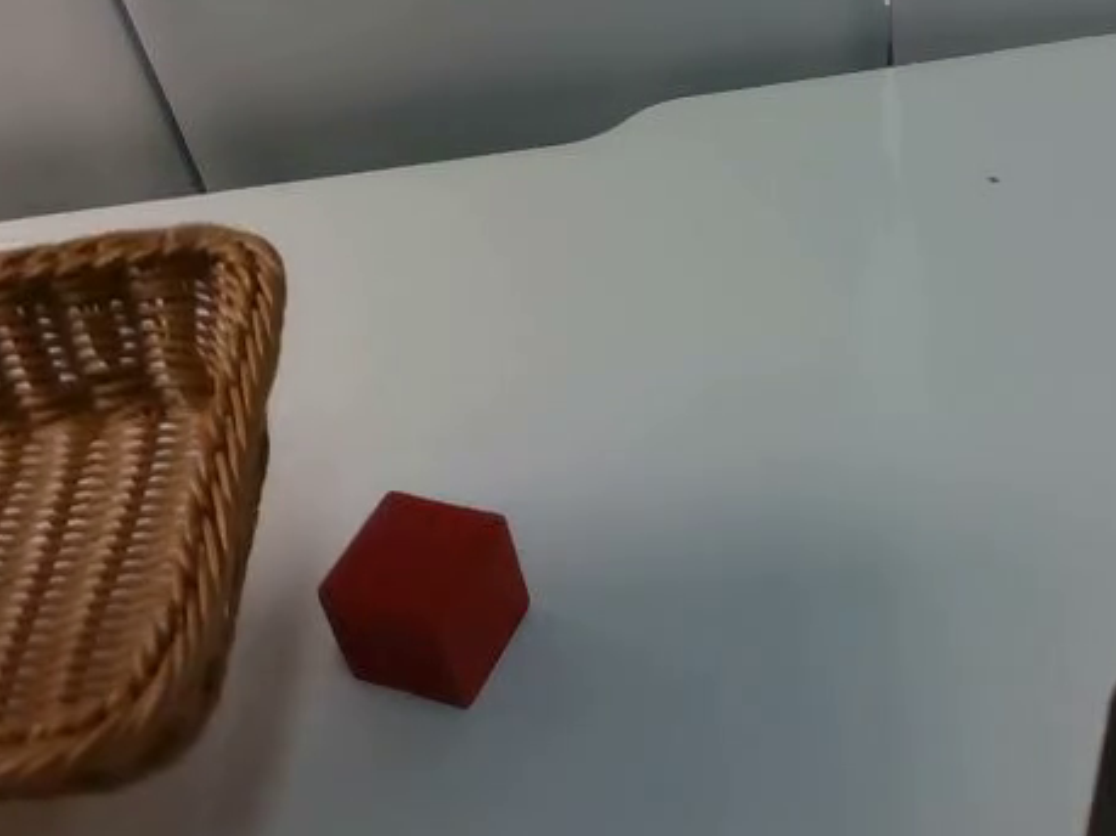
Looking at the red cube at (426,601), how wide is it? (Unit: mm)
Roughly 70 millimeters
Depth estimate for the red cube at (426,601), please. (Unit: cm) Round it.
Roughly 49 centimeters
